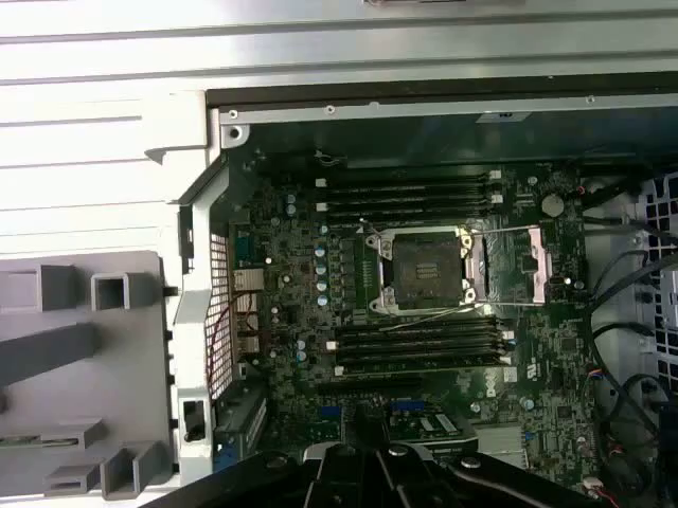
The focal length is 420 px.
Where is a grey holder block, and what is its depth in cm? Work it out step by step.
Pixel: (43, 288)
Endpoints: (36, 266), (38, 311)
Apparent size = √((38 − 36)² + (311 − 266)²) = 45 px
Physical size ≈ 3.7 cm
Depth = focal length × physical size / apparent size = 420 × 3.7 / 45 = 34.5 cm
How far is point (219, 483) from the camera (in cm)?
8.5
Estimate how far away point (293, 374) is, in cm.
36.0
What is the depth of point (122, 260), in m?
0.374
